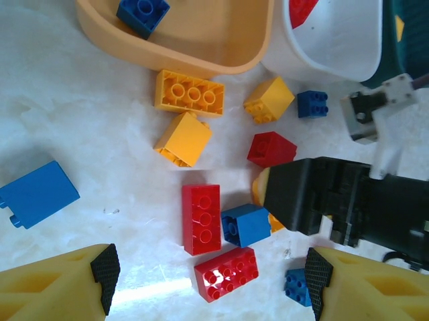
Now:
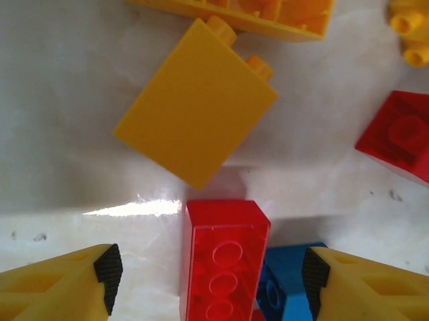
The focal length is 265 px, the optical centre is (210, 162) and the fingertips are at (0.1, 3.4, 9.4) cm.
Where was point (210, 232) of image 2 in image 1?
[197, 190]
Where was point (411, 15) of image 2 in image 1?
[250, 107]
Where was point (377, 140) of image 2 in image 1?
[253, 152]
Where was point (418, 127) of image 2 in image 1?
[264, 144]
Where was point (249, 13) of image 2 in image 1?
[198, 110]
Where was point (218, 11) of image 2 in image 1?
[189, 109]
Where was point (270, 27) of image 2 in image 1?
[205, 113]
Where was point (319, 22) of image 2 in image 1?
[220, 110]
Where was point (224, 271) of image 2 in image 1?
[205, 211]
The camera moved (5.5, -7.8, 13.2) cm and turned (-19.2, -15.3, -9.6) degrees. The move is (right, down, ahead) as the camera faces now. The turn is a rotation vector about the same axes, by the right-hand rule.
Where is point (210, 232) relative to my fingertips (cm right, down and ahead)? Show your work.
Match in image 1: (197, 190)
Lens distortion: small
Without the rotation = (197, 190) rotated by (19.2, 15.3, 9.6) degrees = (273, 103)
Parallax in y = 103 − 232 = -129 px
Pixels from centre = 103 − 162 = -59 px
Depth = (focal length × move down − pixels from centre × move ahead) / parallax = (265 × (-7.8) − (-59) × 13.2) / (-129) = (-2067 − (-778.8)) / (-129) = -1288.2 / (-129) = 10.0 cm
Right of the camera = (x − centre x) × depth / focal length = (210 − 210) × 10.0 / 265 = 0.0 cm
Down from the camera = (y − centre y) × depth / focal length = (232 − 162) × 10.0 / 265 = 2.6 cm
Offset = (right, down, depth) − fingertips = (0.0, 2.6, 10.0) − (0.1, 3.4, 9.4) = (-0.1, -0.8, 0.6) cm
Would closing now pinch that exact spot? maybe
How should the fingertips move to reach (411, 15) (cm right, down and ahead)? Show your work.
Match in image 1: (250, 107)
Lens distortion: small
Without the rotation = (250, 107) rotated by (19.2, 15.3, 9.6) degrees = (360, 9)
Parallax in x = 360 − 411 = -51 px
Pixels from centre = 360 − 210 = 150 px
Depth = (focal length × move right − pixels from centre × move ahead) / parallax = (265 × 5.5 − 150 × 13.2) / (-51) = (1457.5 − 1980) / (-51) = -522.5 / (-51) = 10.2 cm
Right of the camera ≈ 7.9 cm
Down from the camera ≈ -5.8 cm
Offset = (right, down, depth) − fingertips = (7.9, -5.8, 10.2) − (0.1, 3.4, 9.4) = (7.8, -9.2, 0.8) cm
Would closing now pinch that exact spot? no
